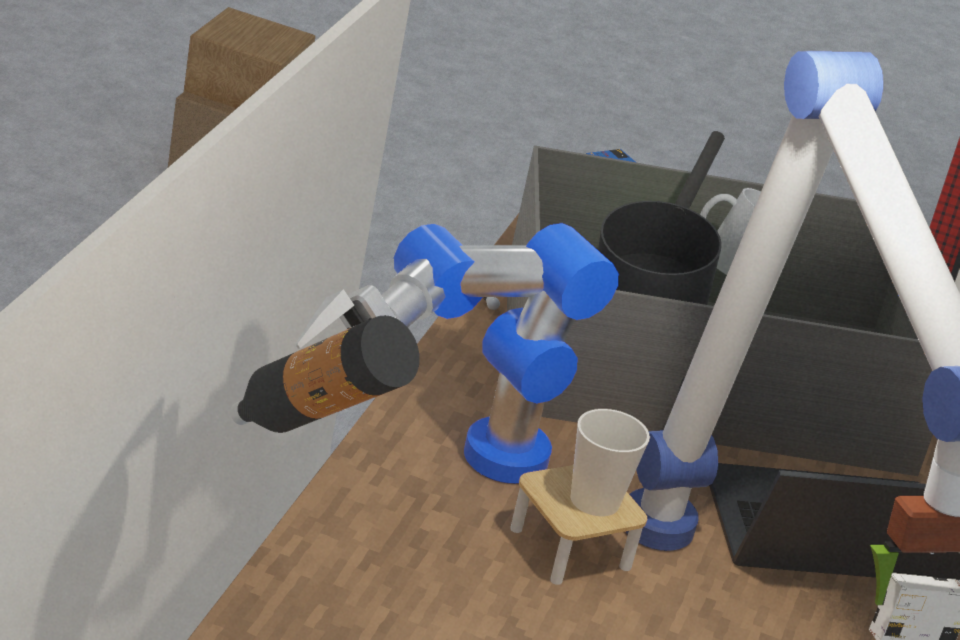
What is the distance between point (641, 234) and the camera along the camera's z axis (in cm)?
310.5

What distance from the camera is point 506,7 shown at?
6.509 m

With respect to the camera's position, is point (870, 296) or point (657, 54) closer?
point (870, 296)

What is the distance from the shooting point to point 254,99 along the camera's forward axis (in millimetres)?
2944

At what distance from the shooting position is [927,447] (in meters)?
3.065

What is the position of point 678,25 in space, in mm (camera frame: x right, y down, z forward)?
(610, -906, 6632)

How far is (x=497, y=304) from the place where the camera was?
3256mm

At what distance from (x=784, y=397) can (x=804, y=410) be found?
37 millimetres

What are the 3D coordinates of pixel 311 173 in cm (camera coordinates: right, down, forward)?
(-25.5, -22.2, 326.2)

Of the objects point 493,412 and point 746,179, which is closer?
point 493,412

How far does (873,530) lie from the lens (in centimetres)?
277.8

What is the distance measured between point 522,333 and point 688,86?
356.0cm

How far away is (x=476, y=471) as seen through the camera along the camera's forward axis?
290.4cm

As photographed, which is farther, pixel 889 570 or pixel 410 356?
pixel 410 356

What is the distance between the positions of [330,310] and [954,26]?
4.784 meters

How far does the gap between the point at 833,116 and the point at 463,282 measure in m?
0.624

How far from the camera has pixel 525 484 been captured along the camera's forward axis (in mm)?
2758
